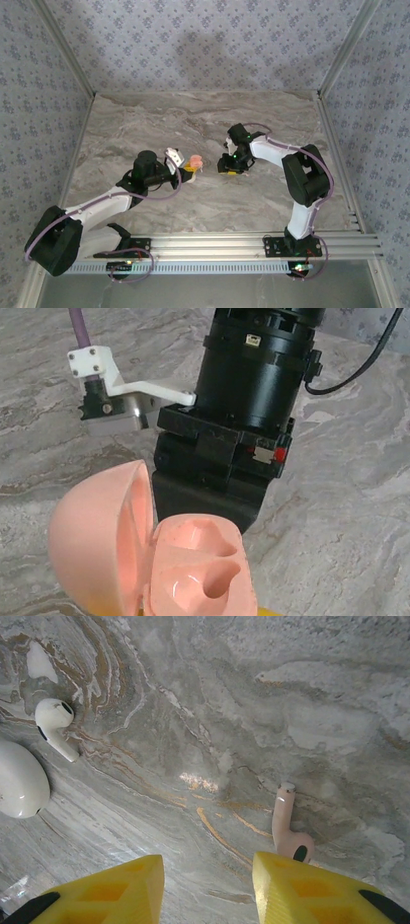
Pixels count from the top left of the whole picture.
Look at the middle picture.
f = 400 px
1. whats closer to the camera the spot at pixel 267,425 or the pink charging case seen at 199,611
The pink charging case seen at 199,611.
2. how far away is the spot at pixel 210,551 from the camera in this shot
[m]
0.093 meters.
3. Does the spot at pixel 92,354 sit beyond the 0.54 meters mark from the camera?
No.
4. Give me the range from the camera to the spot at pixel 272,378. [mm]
207 millimeters.
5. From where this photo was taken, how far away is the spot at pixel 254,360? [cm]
20.4 centimeters.
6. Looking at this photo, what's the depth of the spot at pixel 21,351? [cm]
49.8 centimeters.
